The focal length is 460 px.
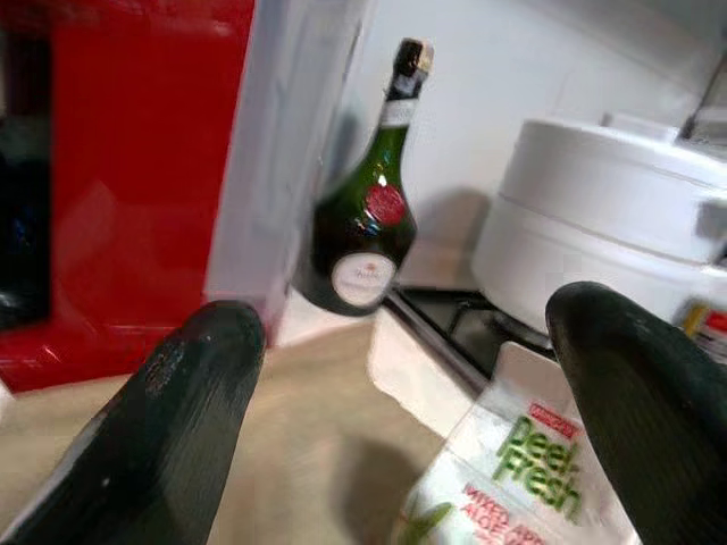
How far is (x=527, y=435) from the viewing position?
0.16 m

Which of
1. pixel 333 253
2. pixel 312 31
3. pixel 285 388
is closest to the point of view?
pixel 312 31

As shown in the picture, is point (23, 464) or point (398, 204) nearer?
point (23, 464)

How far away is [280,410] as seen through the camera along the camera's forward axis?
25.0 centimetres

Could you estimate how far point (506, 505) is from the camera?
152mm

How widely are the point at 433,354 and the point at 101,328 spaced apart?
9.88 inches

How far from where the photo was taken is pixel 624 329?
75mm

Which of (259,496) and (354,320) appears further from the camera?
(354,320)

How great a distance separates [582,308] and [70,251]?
0.19m

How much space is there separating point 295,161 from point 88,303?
10.9 centimetres

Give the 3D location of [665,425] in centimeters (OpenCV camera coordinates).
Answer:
(4.2, 2.1, 6.4)

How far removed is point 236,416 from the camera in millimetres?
82

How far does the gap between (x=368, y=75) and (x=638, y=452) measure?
15.56 inches

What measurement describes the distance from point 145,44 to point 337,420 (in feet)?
0.66

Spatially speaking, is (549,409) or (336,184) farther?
(336,184)

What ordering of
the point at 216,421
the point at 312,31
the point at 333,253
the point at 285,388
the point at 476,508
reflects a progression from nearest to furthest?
the point at 216,421
the point at 476,508
the point at 312,31
the point at 285,388
the point at 333,253

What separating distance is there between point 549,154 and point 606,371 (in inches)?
13.02

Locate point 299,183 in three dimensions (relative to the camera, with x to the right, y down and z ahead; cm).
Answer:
(-3.3, -4.4, 22.7)

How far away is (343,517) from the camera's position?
0.678 feet

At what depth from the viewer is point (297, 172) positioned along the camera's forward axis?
0.22 metres

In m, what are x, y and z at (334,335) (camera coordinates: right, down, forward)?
(-0.021, 0.040, 0.297)

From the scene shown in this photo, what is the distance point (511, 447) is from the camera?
0.535 ft

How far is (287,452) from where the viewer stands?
229mm
